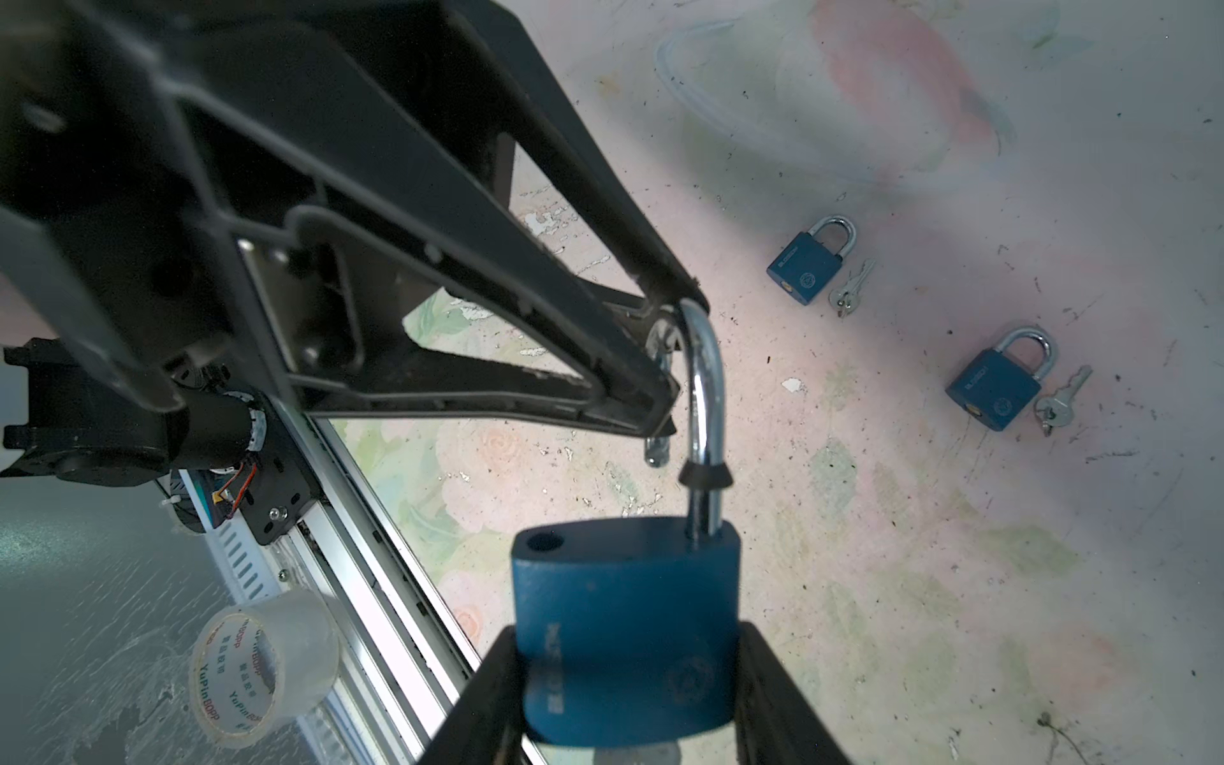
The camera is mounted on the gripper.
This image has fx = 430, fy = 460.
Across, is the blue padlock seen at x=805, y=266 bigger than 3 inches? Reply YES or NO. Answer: NO
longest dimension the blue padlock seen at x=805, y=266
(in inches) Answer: 2.8
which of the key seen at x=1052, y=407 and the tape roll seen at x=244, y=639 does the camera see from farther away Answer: tape roll
